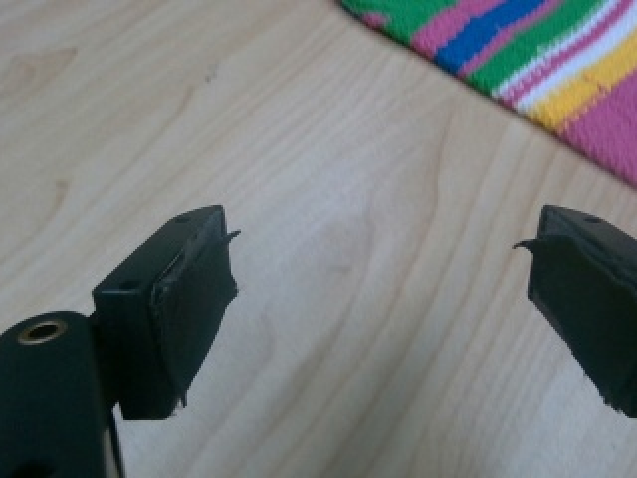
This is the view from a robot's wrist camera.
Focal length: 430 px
Between the surface at (70, 118) and the surface at (526, 208), the one more in the foreground is the surface at (526, 208).
From the viewpoint of this photo, the surface at (255, 224) is 6.3 inches away.
Of the surface at (26, 329) and the surface at (168, 112), the one farther from the camera is the surface at (168, 112).
From the lens, the surface at (458, 140) is about 6.7 inches away.
From the viewpoint of this photo, the surface at (373, 220) is 6.2 inches away.
The actual distance between the surface at (373, 220) and the surface at (168, 112) is close to 4.0 inches.
